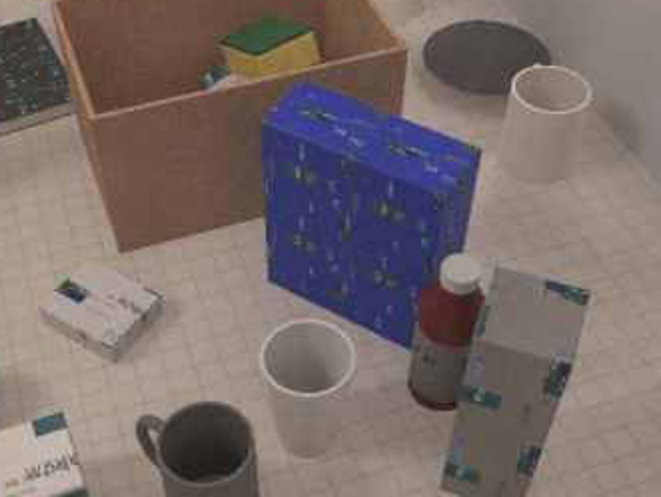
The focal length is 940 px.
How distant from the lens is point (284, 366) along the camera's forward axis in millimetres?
764

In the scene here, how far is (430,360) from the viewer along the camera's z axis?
768 millimetres

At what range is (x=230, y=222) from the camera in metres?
0.96

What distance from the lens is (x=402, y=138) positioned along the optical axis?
2.470 ft

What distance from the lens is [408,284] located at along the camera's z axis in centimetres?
79.8

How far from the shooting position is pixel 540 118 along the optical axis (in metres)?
0.95

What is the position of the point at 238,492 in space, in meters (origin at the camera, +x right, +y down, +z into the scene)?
(-0.066, 0.174, 0.664)

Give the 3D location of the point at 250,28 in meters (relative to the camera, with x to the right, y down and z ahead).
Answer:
(-0.084, -0.230, 0.997)

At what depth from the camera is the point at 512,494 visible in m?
0.73

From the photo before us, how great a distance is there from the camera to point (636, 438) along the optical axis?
2.625ft

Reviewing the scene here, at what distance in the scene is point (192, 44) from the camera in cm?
103.0
